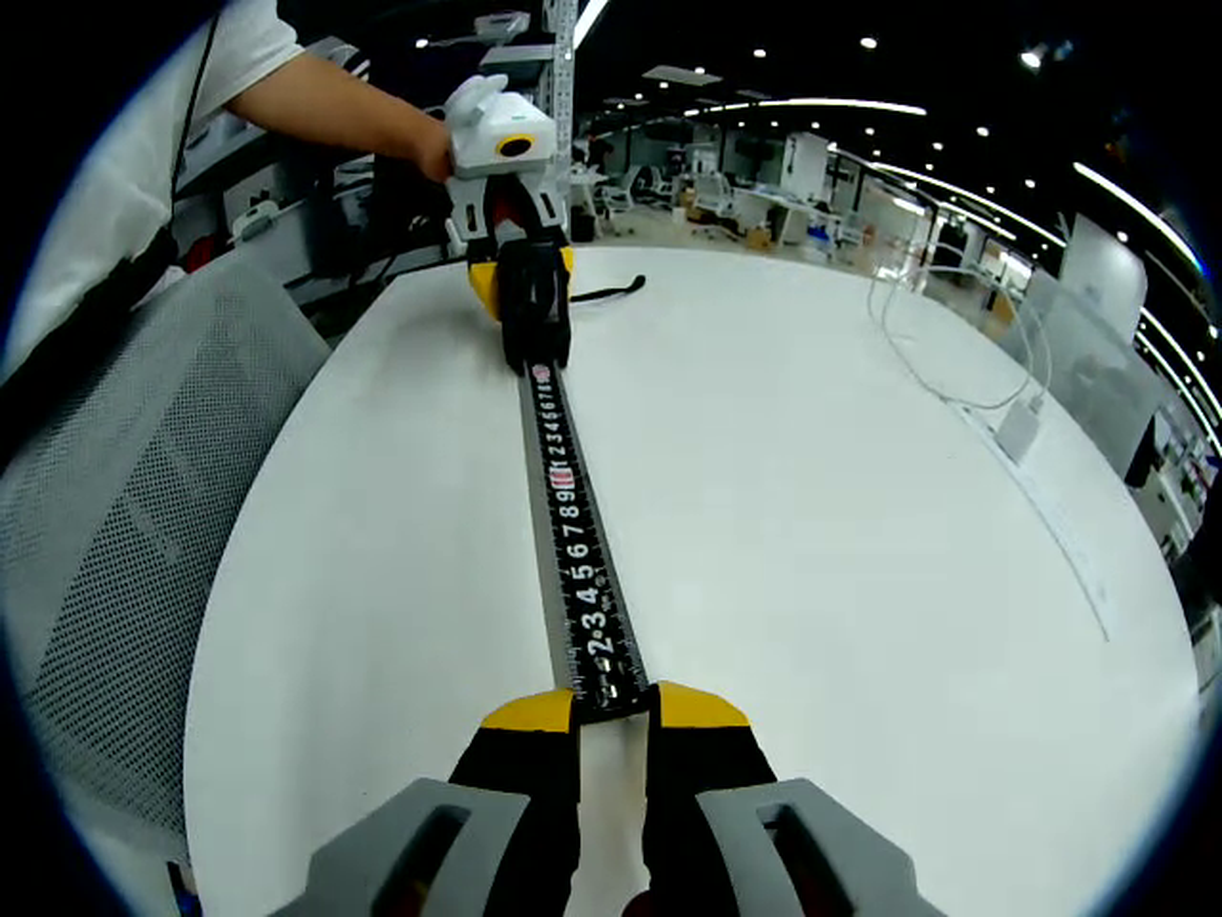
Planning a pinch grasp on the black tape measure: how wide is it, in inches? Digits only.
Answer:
1.1
